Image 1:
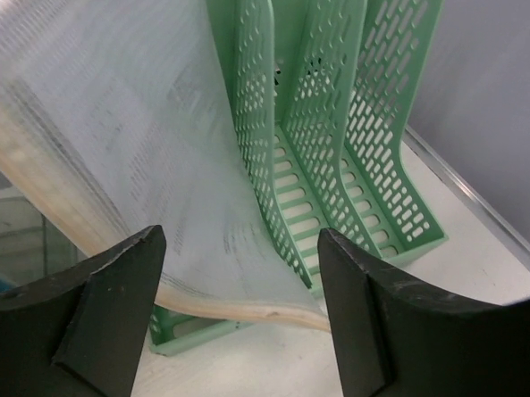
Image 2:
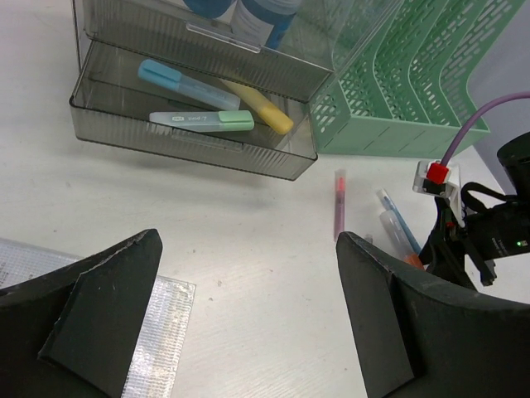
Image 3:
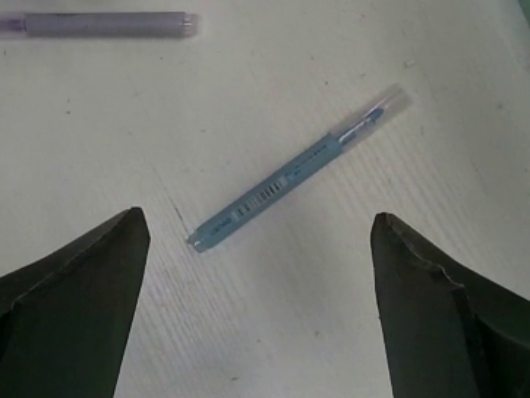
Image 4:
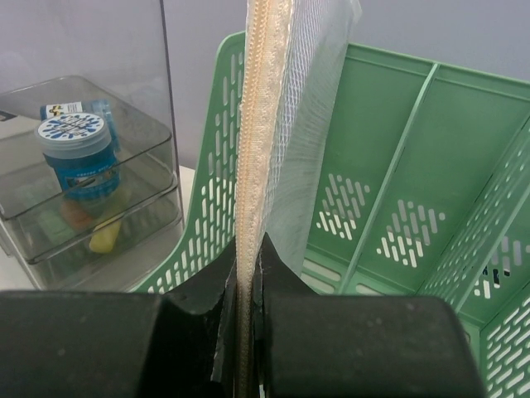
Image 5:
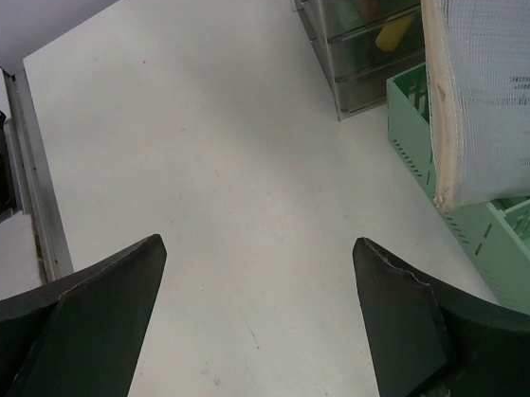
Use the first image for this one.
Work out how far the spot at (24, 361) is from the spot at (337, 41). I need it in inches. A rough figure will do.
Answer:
13 inches
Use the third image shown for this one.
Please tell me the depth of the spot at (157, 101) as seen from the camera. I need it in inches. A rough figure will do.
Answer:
11 inches
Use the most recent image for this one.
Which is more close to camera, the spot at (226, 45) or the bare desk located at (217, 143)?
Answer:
the bare desk located at (217, 143)
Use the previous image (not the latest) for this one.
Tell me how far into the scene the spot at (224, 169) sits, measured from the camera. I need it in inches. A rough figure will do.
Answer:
13 inches
